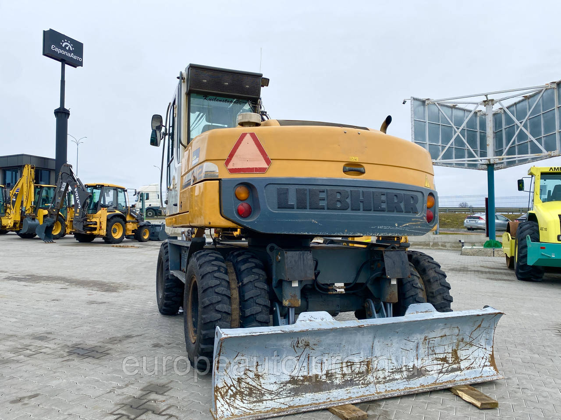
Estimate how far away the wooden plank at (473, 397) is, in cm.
311.9
